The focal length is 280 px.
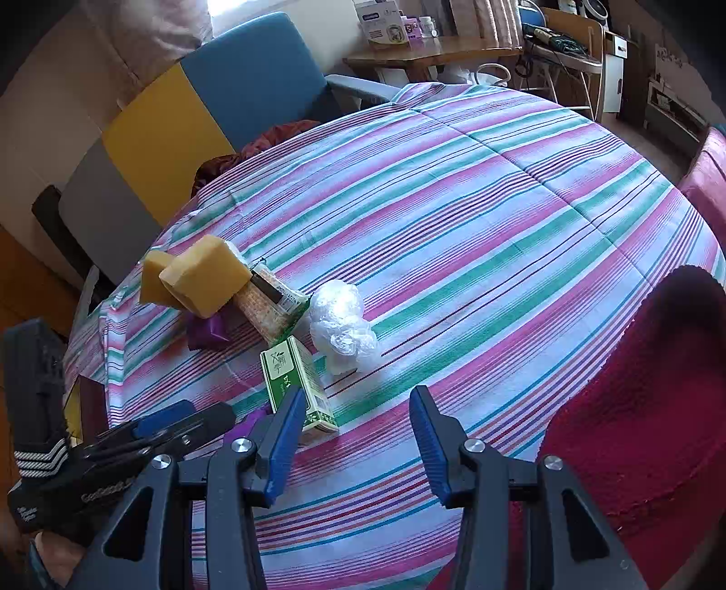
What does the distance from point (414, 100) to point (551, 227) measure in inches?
15.71

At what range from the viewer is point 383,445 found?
170 millimetres

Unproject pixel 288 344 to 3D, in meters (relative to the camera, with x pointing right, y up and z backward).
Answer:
(-0.050, -0.020, -0.198)

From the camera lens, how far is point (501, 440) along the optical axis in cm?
14.6

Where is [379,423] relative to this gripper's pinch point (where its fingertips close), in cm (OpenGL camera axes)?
(1.4, -3.5, -4.9)

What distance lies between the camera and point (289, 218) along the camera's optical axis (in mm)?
323

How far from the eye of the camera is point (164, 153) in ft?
2.082

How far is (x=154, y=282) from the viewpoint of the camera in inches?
10.00

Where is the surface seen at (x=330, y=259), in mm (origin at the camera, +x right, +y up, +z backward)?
(-26, 56, -267)

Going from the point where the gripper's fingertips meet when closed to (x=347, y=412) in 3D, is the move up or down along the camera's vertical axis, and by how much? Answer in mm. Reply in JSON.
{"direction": "down", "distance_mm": 31}

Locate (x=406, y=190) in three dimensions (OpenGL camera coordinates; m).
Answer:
(0.055, 0.139, -0.281)

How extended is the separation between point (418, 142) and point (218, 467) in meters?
0.402

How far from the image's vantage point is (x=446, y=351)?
18.7cm

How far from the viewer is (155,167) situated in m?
0.652

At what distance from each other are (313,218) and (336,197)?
40 mm

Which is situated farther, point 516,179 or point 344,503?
point 516,179

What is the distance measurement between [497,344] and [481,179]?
0.191m

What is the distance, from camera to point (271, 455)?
0.070 metres

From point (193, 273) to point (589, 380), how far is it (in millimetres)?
316

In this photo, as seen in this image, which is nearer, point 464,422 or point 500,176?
point 464,422

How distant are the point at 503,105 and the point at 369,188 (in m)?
0.318

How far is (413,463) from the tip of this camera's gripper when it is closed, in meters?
0.072

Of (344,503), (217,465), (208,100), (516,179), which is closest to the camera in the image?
(217,465)

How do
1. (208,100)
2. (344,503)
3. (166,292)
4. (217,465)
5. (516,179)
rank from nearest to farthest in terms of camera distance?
(217,465)
(344,503)
(516,179)
(166,292)
(208,100)

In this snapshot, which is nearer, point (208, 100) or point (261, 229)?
point (261, 229)

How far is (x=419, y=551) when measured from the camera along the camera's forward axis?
4.98 inches

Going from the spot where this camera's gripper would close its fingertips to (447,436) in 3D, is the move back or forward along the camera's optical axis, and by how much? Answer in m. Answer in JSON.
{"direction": "back", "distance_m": 0.046}
